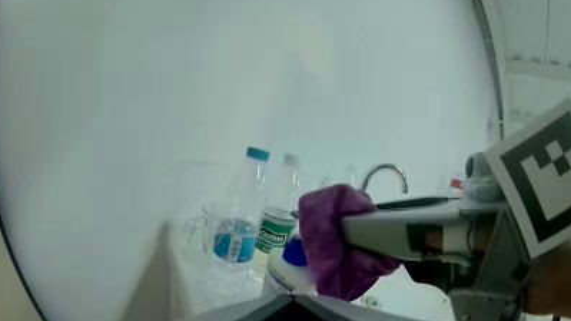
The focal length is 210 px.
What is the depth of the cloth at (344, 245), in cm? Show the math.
Real size ≈ 9.9 cm
Opposite edges: (317, 189), (365, 290)
Size in the image = √((365 - 317)² + (290 - 189)²) = 112 px
Distance = focal length · real size / size in the image = 210 · 9.9 / 112 = 18.6 cm
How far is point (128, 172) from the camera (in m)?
0.335
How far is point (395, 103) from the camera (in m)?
0.758
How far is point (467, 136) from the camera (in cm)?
154.4
